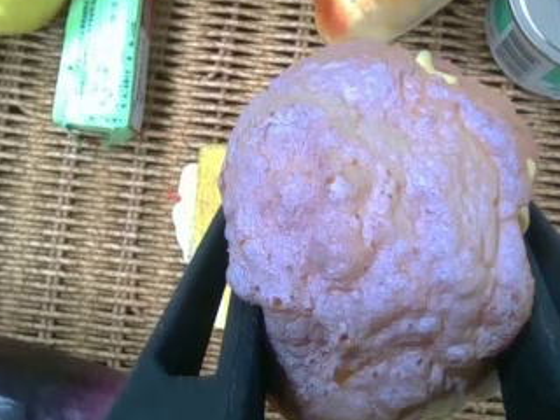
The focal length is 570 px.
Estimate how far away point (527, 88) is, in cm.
22.7
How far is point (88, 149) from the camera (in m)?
0.230
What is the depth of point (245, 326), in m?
0.081
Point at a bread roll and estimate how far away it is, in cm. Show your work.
Pixel: (378, 237)
Edge pixels: (227, 239), (523, 243)
Span in the image = √((523 − 227)² + (243 − 239)²) = 296 px
Physical span ≈ 4.3 cm
Depth = focal length × physical span / span in the image = 570 × 4.3 / 296 = 8.3 cm
